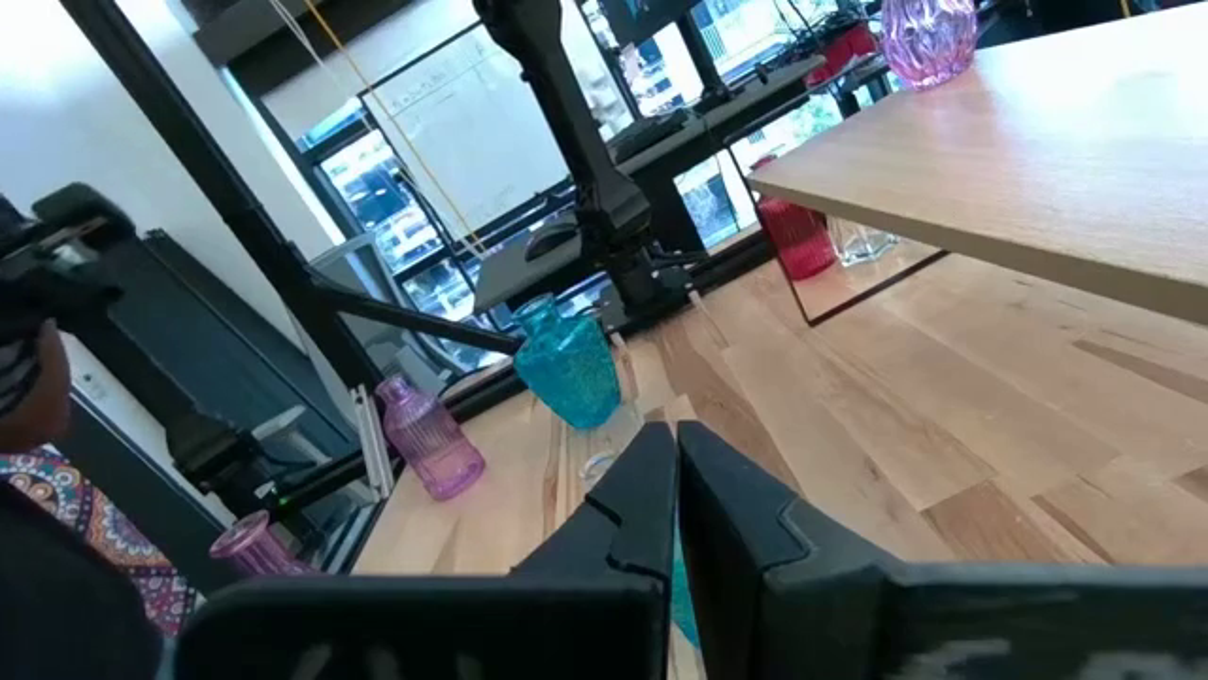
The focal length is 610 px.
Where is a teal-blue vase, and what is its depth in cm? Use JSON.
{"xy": [563, 359], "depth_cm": 55.7}
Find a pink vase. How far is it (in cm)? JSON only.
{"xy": [929, 38], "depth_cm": 41.3}
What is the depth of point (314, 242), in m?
3.290
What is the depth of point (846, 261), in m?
0.628
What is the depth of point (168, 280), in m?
3.013
